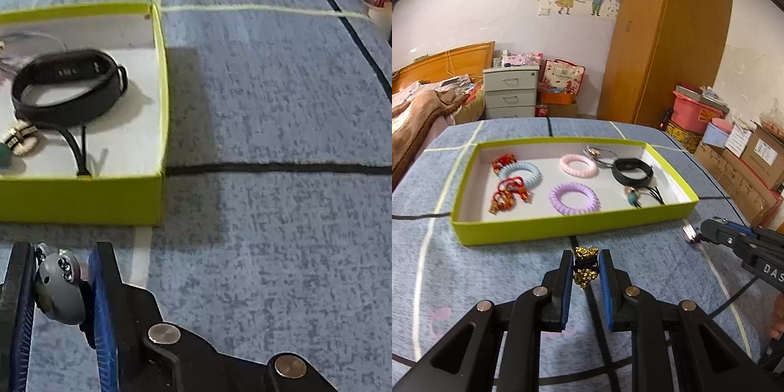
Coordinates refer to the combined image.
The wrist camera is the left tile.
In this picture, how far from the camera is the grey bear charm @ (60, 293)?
Roughly 10.1 cm from the viewpoint.
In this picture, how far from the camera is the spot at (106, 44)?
Roughly 25.8 cm from the viewpoint.
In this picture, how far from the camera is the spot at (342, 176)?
Roughly 20.0 cm from the viewpoint.
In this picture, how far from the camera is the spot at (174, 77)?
Roughly 24.4 cm from the viewpoint.
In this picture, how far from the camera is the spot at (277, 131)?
Roughly 21.7 cm from the viewpoint.
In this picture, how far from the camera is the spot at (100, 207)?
Roughly 16.3 cm from the viewpoint.
